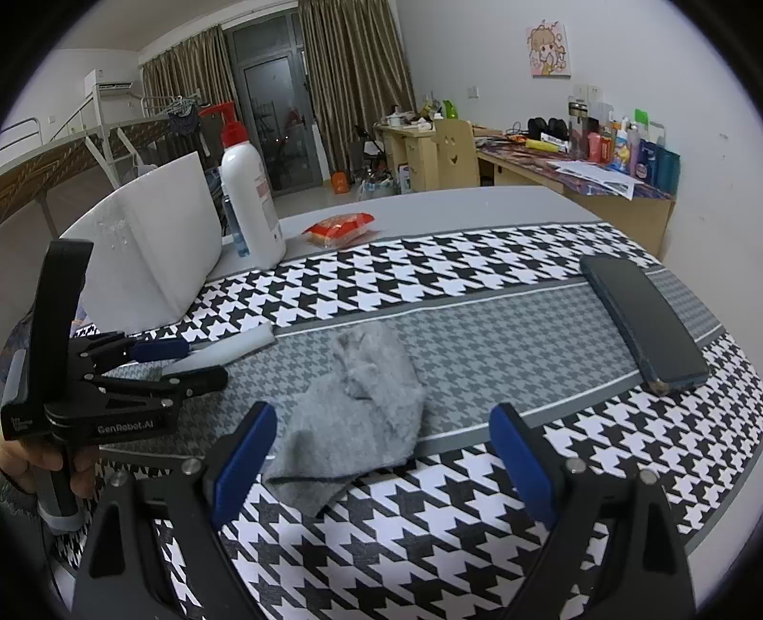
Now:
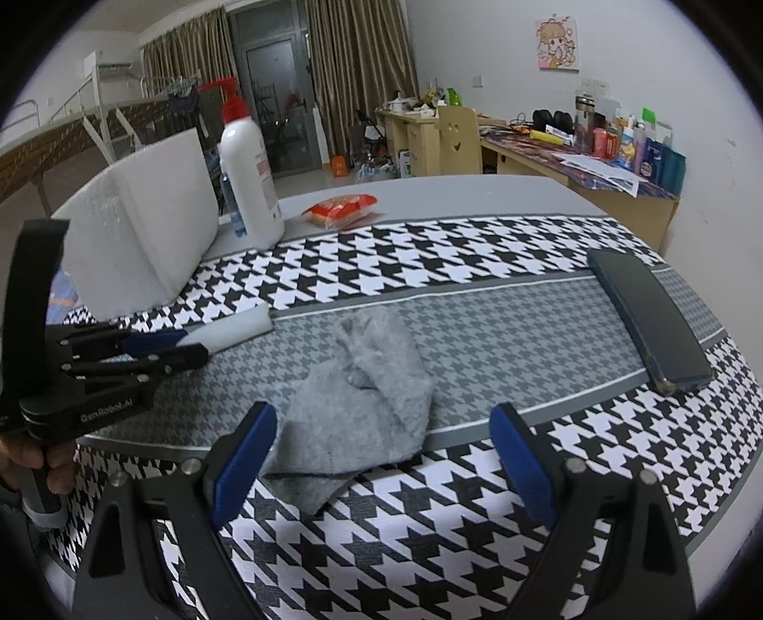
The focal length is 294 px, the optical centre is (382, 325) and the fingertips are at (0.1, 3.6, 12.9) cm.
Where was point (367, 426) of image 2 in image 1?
[363, 433]
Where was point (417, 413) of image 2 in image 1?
[409, 420]
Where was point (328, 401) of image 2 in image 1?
[327, 411]
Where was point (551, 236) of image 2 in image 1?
[544, 245]
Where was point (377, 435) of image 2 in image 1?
[372, 441]
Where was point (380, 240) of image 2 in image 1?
[377, 257]
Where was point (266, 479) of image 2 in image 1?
[270, 484]
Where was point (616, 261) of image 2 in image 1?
[610, 265]
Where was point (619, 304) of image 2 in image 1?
[611, 309]
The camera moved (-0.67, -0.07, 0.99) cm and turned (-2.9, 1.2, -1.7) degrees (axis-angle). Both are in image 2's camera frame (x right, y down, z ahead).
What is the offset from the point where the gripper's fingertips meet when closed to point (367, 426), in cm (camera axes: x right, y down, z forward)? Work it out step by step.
Same point in image 1: (363, 433)
Lens distortion: small
With the camera's turn undone = (363, 433) rotated by (2.9, -1.2, 1.7) degrees = (354, 416)
Shift in x = 354 - 367 = -13 px
Pixels from centre = 354 - 382 = -28 px
Depth = (focal length · move right - pixels from centre · move ahead) / shift = (294 · (-0.67) - (-28) · 0.99) / (-13) = (-196.98 - (-27.72)) / (-13) = -169.26 / (-13) = 13.0 cm
Right of the camera ≈ -0.7 cm
Down from the camera ≈ 4.7 cm
From the fingertips = (right, down, depth) - fingertips = (-0.7, 4.7, 13.0) - (0.1, 3.6, 12.9) = (-0.8, 1.1, 0.1) cm
Between the fingers? maybe
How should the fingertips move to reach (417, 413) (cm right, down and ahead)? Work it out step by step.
Same point in image 1: (409, 420)
Lens distortion: small
With the camera's turn undone = (409, 420) rotated by (2.9, -1.2, 1.7) degrees = (400, 404)
Shift in x = 400 - 417 = -17 px
Pixels from centre = 400 - 382 = 18 px
Depth = (focal length · move right - pixels from centre · move ahead) / shift = (294 · (-0.67) - 18 · 0.99) / (-17) = (-196.98 - 17.82) / (-17) = -214.8 / (-17) = 12.6 cm
Right of the camera ≈ 1.6 cm
Down from the camera ≈ 3.9 cm
From the fingertips = (right, down, depth) - fingertips = (1.6, 3.9, 12.6) - (0.1, 3.6, 12.9) = (1.5, 0.3, -0.3) cm
Between the fingers? yes
